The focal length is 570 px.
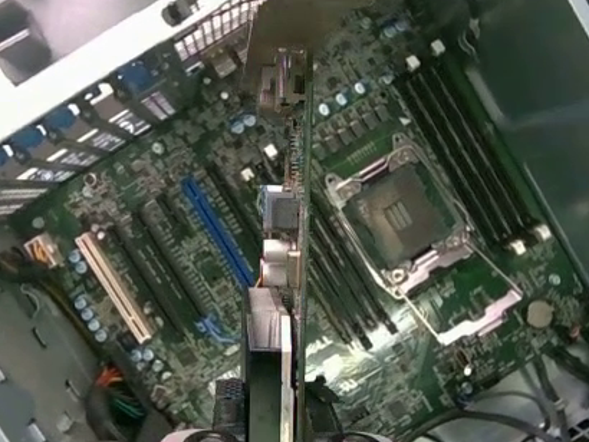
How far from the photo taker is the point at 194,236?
1.308 feet

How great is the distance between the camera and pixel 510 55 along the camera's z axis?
351 millimetres

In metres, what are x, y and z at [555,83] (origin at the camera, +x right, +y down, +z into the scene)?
(0.143, -0.076, 0.323)

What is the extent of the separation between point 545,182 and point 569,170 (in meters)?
0.038

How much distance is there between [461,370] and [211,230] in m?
0.207

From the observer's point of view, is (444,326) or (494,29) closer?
(494,29)

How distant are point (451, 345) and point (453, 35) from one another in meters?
0.218

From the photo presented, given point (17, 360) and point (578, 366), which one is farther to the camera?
point (578, 366)

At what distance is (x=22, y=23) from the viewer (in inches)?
14.77

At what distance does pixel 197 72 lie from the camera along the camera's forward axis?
37.6 cm

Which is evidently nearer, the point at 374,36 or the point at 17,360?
the point at 17,360

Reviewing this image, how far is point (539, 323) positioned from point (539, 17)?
0.724 feet

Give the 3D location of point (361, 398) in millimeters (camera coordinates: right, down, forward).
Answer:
(48, 129, 414)

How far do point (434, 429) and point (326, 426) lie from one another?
333 mm

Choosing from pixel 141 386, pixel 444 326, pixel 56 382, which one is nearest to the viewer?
pixel 56 382

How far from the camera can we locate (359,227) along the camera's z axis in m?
0.408

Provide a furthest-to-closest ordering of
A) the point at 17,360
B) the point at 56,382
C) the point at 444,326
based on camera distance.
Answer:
the point at 444,326, the point at 56,382, the point at 17,360

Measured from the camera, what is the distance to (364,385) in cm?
41.5

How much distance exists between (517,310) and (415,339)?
77mm

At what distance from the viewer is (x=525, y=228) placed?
413 millimetres

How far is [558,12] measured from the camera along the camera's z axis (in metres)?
0.277

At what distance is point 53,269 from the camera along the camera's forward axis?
1.272 feet

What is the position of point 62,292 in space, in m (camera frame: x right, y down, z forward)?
(-0.165, 0.051, 0.389)
